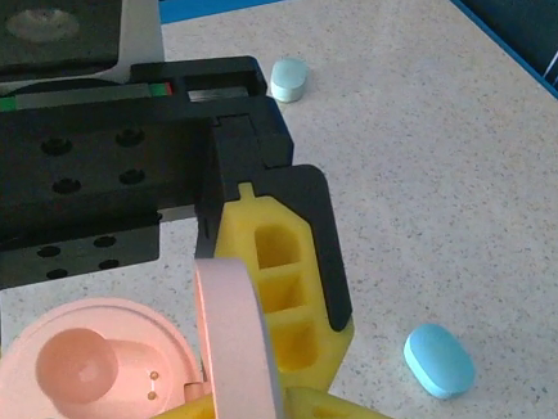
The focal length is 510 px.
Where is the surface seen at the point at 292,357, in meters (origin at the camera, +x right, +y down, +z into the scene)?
(0.003, 0.034, 0.113)

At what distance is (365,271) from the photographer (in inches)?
18.46

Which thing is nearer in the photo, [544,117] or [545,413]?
[545,413]

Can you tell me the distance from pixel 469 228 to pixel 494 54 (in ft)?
1.000

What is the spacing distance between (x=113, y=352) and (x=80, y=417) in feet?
0.042

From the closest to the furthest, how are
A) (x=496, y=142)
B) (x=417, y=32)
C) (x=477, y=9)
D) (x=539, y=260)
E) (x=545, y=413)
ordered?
(x=545, y=413)
(x=539, y=260)
(x=496, y=142)
(x=417, y=32)
(x=477, y=9)

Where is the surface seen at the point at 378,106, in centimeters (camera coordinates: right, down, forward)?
(11.9, -12.3, 61.1)

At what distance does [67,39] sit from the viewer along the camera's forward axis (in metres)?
0.077

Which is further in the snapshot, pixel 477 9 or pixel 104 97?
pixel 477 9

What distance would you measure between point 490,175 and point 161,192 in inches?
19.27

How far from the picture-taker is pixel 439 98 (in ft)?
2.053

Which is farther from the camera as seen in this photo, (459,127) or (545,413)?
(459,127)

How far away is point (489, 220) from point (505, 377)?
16.3 centimetres

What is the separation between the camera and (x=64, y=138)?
10.9 centimetres

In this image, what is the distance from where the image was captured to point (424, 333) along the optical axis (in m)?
0.406

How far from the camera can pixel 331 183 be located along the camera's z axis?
53.3cm

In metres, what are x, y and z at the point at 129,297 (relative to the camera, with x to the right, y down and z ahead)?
(-0.133, 0.078, 0.440)

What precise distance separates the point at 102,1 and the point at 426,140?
54.5cm

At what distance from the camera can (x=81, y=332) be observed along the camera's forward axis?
0.311 ft

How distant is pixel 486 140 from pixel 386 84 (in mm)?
140

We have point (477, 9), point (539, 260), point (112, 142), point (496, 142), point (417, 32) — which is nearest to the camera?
point (112, 142)

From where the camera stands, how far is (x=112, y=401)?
3.67 inches

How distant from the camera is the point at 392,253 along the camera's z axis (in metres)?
0.483
